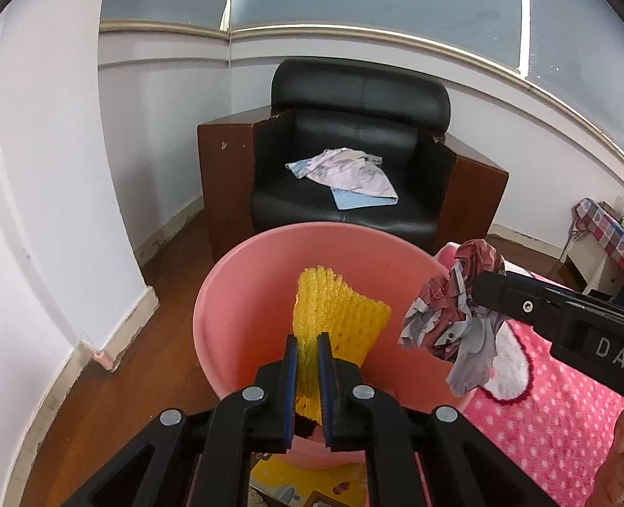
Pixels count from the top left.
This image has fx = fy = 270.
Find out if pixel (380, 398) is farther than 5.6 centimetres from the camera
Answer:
yes
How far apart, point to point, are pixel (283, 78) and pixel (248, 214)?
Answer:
around 71.2 centimetres
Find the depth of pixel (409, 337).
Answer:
around 13.5 centimetres
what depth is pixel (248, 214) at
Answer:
around 82.1 centimetres
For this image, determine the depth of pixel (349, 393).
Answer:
around 7.4 centimetres
